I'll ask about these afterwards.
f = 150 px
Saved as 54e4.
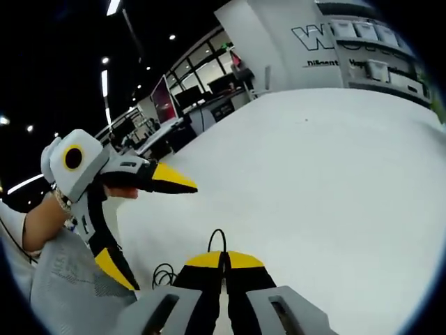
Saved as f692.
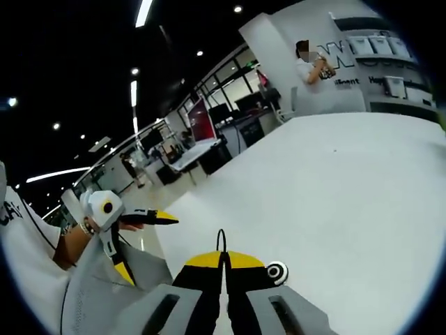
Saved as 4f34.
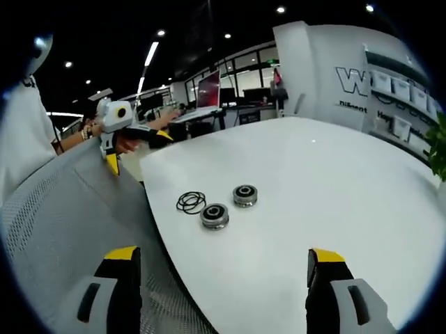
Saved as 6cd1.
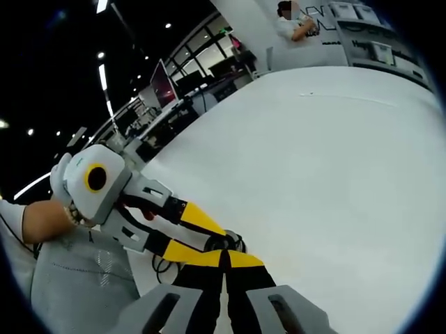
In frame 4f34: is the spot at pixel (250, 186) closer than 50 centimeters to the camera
Yes

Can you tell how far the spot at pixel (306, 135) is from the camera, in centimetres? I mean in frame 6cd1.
21.0 centimeters

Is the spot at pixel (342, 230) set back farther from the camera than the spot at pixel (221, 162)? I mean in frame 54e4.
No

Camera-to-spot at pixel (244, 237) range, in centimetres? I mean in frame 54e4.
18.6 centimeters

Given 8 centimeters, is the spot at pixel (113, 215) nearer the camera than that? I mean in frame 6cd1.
No

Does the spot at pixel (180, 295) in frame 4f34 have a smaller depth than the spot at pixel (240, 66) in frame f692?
Yes

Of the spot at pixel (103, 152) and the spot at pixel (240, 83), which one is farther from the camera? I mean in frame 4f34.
The spot at pixel (240, 83)

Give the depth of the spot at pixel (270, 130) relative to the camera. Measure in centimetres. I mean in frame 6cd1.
27.1 centimeters

